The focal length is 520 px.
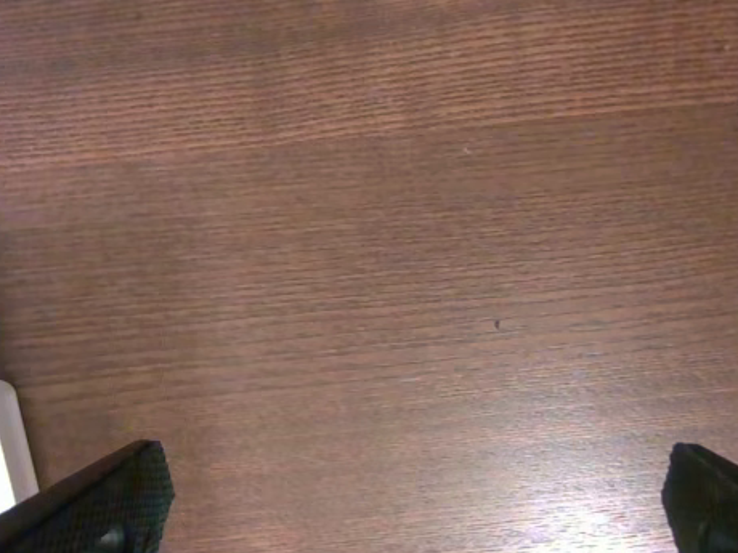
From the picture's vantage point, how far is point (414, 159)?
0.218 metres

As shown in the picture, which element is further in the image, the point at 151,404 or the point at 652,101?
the point at 151,404

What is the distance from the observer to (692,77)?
8.23 inches

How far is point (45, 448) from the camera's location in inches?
9.36

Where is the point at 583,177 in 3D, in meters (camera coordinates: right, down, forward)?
(0.092, -0.042, 0.215)

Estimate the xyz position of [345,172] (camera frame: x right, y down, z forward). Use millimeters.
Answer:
(-9, -44, 220)

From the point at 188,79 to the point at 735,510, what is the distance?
22.7 centimetres

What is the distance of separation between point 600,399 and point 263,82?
199 millimetres

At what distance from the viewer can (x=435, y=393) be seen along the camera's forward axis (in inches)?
8.95

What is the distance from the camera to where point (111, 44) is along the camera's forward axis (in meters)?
0.219

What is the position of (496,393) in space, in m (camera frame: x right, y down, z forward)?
(0.057, 0.052, 0.226)

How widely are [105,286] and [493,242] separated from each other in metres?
0.166

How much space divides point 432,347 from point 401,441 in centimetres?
4.5

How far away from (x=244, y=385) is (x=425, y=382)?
79 mm

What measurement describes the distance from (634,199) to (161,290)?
206 millimetres

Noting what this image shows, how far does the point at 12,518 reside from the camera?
0.069 metres

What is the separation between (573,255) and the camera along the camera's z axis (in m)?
0.218

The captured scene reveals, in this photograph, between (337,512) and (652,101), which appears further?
(337,512)

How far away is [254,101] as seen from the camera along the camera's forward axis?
0.219 metres

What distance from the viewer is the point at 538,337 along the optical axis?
0.223m
